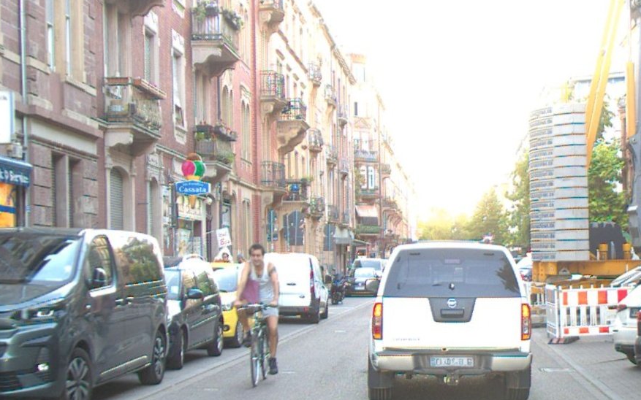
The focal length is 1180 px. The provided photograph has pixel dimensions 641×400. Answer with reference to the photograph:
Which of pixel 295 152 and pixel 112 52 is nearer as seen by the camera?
pixel 112 52

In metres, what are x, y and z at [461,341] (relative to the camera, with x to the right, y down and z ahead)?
(1.49, 1.43, 12.37)

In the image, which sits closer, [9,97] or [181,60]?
[9,97]

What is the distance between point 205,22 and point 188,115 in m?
2.93

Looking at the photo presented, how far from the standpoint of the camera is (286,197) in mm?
53649

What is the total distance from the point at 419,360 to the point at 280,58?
43366mm

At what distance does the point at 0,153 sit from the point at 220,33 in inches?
644

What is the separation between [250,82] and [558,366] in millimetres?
30619

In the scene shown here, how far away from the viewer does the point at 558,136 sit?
31.7 metres

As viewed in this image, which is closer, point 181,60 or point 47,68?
point 47,68

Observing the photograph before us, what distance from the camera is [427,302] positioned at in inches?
487

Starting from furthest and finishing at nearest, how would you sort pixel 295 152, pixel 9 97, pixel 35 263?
1. pixel 295 152
2. pixel 9 97
3. pixel 35 263

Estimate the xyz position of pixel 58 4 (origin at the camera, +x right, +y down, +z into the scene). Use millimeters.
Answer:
(-5193, -3711, 24767)

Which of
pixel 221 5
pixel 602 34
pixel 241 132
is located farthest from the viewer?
pixel 241 132

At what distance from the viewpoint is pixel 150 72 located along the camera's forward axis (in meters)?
32.5

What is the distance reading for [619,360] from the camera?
60.2ft

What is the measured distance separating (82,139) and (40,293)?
13932 mm

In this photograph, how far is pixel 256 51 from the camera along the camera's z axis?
48240mm

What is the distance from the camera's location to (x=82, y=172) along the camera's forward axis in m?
25.6

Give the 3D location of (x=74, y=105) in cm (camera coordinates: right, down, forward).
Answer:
(-497, -182, 2512)

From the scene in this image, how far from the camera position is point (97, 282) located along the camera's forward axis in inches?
502

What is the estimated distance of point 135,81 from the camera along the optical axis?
27812 millimetres

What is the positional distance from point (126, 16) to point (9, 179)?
31.2 feet
